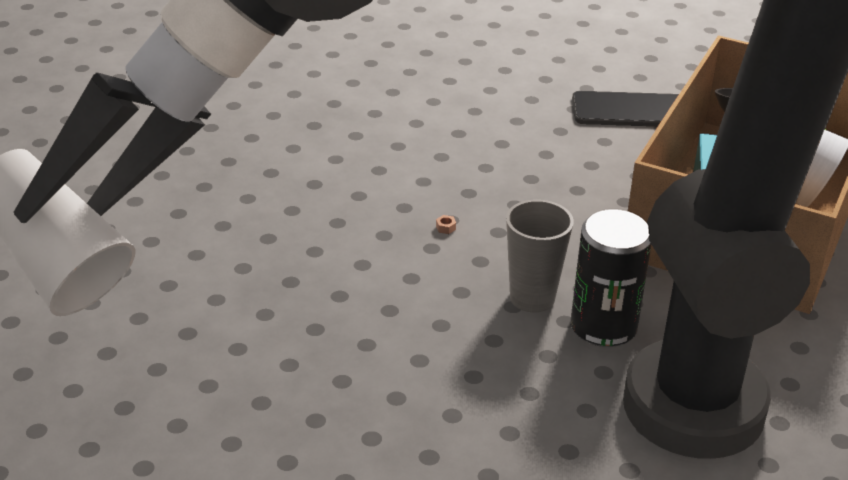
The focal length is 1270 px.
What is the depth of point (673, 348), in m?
1.101
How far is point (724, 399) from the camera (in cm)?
111.3
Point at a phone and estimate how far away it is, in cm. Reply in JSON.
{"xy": [621, 108], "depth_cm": 156.8}
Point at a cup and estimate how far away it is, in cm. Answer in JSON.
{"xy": [536, 254], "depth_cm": 121.8}
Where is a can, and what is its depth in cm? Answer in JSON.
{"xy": [610, 278], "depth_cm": 117.7}
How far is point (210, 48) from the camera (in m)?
0.819
